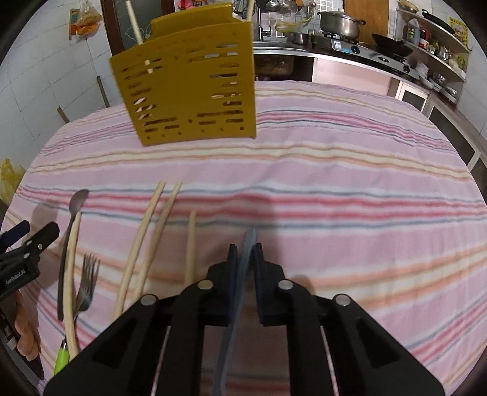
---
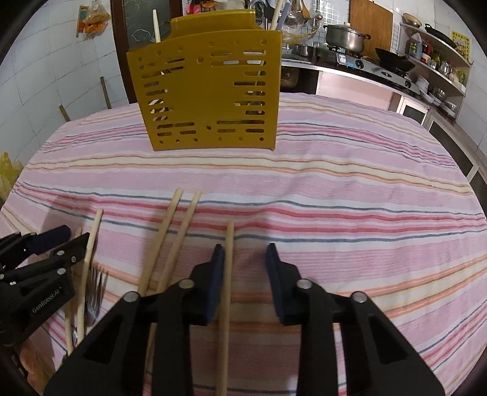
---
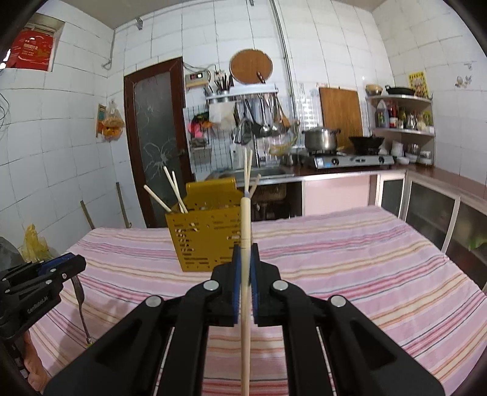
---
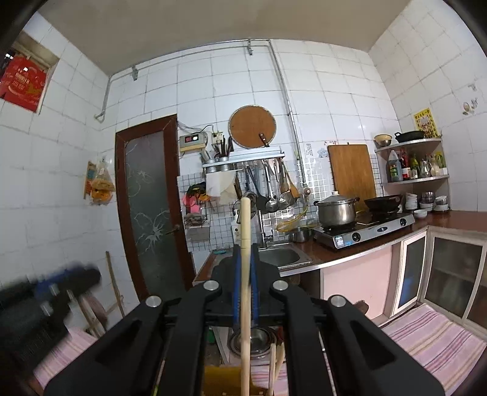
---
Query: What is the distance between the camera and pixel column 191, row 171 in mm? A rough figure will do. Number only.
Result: 1397
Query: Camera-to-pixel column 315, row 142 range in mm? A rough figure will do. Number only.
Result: 1408
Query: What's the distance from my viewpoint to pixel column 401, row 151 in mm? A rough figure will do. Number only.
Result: 1228
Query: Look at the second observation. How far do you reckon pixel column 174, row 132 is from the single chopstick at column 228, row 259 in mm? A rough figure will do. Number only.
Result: 154
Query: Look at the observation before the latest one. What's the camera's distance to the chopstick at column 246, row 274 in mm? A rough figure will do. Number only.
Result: 102
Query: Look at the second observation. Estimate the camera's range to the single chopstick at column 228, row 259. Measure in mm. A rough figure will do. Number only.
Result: 121
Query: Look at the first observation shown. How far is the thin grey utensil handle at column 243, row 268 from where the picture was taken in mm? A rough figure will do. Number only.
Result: 109
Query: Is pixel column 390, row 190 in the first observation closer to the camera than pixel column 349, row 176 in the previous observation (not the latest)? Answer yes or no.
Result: yes
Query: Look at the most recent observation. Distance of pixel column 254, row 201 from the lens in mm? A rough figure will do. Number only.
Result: 1254
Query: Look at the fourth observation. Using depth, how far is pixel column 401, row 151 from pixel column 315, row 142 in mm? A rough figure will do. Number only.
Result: 889
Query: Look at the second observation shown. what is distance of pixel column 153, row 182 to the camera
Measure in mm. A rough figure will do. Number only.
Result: 172
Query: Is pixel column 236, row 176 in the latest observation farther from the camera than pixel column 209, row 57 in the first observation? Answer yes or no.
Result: yes
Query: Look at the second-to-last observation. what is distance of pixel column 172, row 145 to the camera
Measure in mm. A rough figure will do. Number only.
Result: 1574
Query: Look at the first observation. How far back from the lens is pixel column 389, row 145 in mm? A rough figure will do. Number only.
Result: 186
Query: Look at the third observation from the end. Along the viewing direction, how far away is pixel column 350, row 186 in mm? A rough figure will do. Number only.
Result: 160
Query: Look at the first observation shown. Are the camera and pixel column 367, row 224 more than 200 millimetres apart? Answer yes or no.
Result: no
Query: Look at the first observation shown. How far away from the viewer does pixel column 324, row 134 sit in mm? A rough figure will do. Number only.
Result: 197
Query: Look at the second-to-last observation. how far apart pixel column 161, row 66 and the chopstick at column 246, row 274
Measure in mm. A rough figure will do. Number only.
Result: 1941
